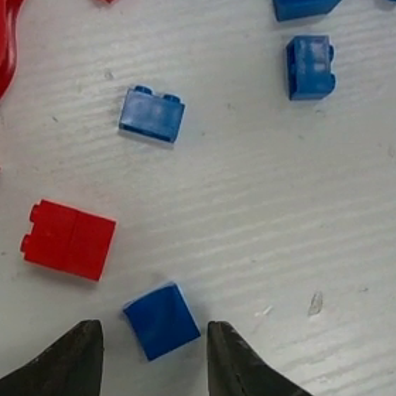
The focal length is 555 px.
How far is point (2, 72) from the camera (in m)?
0.140
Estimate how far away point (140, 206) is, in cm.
15.5
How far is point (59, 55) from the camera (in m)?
0.150
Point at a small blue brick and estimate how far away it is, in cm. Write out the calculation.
Pixel: (162, 320)
Opposite edges: (147, 293), (176, 349)
Span in the image = √((176 − 147)² + (349 − 293)²) = 63 px
Actual span ≈ 1.7 cm
Depth = focal length × actual span / span in the image = 555 × 1.7 / 63 = 15.0 cm
